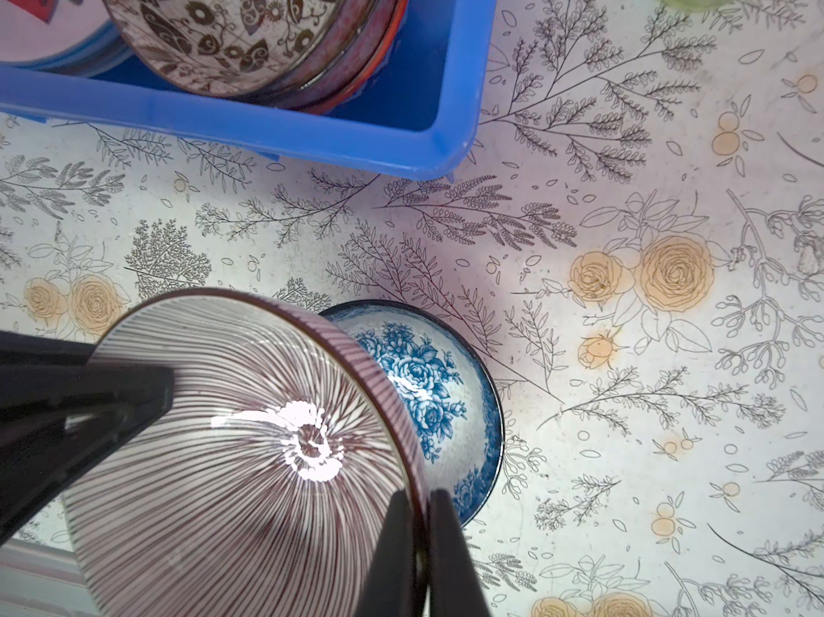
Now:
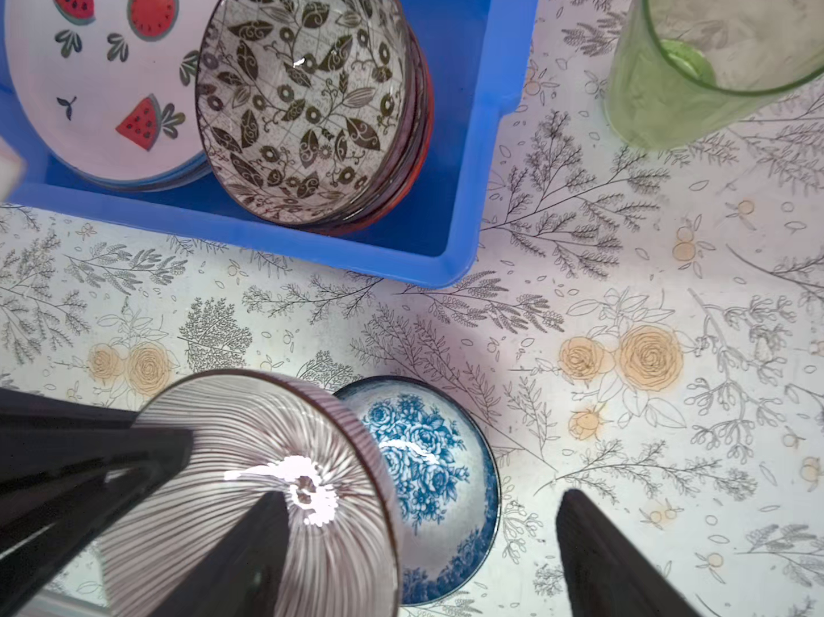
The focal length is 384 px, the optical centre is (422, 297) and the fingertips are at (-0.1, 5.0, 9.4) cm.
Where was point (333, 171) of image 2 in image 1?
[287, 37]
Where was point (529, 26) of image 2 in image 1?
out of view
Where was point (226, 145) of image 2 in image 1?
out of view
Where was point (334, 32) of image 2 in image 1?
out of view
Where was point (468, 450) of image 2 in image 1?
[466, 384]
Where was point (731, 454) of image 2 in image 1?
[759, 379]
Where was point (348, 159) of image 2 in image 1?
[305, 20]
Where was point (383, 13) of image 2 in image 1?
out of view
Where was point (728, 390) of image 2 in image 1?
[763, 308]
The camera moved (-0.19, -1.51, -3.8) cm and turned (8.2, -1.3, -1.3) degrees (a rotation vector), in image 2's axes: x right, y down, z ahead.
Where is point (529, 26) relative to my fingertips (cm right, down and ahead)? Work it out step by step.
In image 1: out of view, so can't triangulate
Depth ≈ 15.8 cm
Right of the camera ≈ 4.4 cm
Down from the camera ≈ -10.5 cm
Offset = (right, down, depth) - fingertips = (4.4, -10.5, 15.8) - (-0.1, 5.0, 9.4) = (4.5, -15.5, 6.4) cm
Is that point where the fingertips would close? no
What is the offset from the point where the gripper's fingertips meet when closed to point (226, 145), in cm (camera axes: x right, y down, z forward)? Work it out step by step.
In image 1: out of view, so can't triangulate
Depth ≈ 19.9 cm
Right of the camera ≈ -10.2 cm
Down from the camera ≈ -7.4 cm
Offset = (right, down, depth) - fingertips = (-10.2, -7.4, 19.9) - (-0.1, 5.0, 9.4) = (-10.1, -12.4, 10.5) cm
Is that point where the fingertips would close? no
